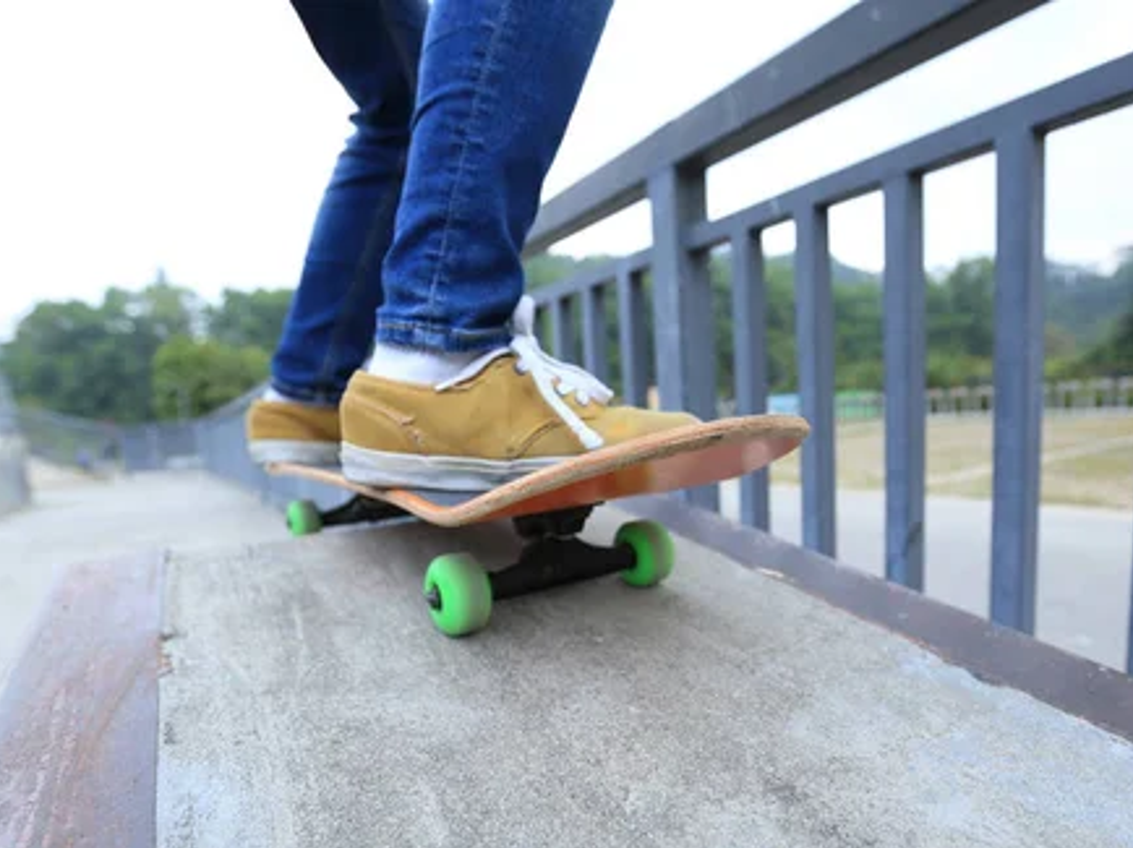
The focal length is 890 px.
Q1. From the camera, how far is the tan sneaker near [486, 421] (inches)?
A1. About 28 in.

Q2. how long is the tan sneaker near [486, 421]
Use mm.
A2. 279 mm.

